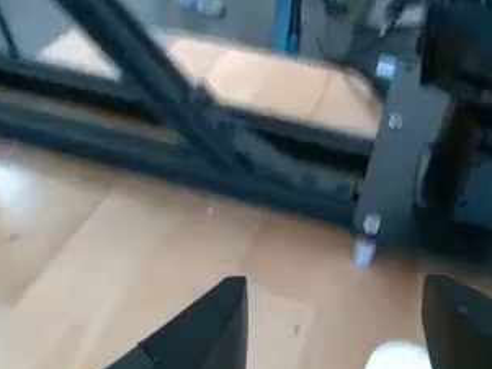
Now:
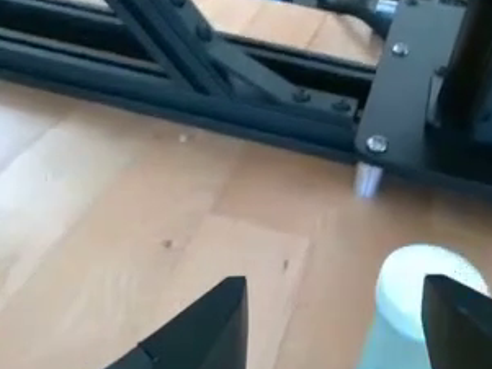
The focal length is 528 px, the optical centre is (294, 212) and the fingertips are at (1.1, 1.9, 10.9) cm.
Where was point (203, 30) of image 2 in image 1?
[225, 124]
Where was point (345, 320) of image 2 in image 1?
out of view
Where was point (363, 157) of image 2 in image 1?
[360, 233]
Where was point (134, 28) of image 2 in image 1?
[168, 118]
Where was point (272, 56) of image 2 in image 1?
[283, 131]
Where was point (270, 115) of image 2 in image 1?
[283, 193]
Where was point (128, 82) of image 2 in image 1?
[163, 161]
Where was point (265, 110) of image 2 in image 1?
[278, 189]
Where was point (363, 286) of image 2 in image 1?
[359, 349]
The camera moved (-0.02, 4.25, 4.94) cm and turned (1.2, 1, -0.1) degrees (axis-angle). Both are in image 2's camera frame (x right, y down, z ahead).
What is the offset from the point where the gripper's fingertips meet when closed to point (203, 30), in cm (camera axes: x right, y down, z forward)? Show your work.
Same point in image 1: (225, 124)
Lens distortion: small
Corrected for the turn = (225, 124) rotated by (-1.2, -1, 0.1) degrees = (216, 135)
Disparity in y = 135 - 30 = 105 px
Pixels from centre = 135 - 212 = -77 px
Depth = (focal length · move down - pixels from centre · move ahead) / disparity = (528 · 4.25 - (-77) · 4.94) / 105 = (2244 - (-380.38)) / 105 = 2624.38 / 105 = 25.0 cm
Right of the camera = (x - centre x) · depth / focal length = (203 - 294) · 25.0 / 528 = -4.3 cm
Down from the camera = (y - centre y) · depth / focal length = (30 - 212) · 25.0 / 528 = -8.6 cm
Offset = (right, down, depth) - fingertips = (-4.3, -8.6, 25.0) - (1.1, 1.9, 10.9) = (-5.4, -10.5, 14.1) cm
Would the fingertips close on that exact spot? no
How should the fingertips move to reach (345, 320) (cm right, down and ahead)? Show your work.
Same point in image 1: out of view, so can't triangulate
Depth ≈ 19.0 cm
Right of the camera = (x - centre x) · depth / focal length = (345 - 294) · 19.0 / 528 = 1.8 cm
Down from the camera = (y - centre y) · depth / focal length = (320 - 212) · 19.0 / 528 = 3.9 cm
Offset = (right, down, depth) - fingertips = (1.8, 3.9, 19.0) - (1.1, 1.9, 10.9) = (0.7, 2.0, 8.1) cm
Would the fingertips close on that exact spot? no
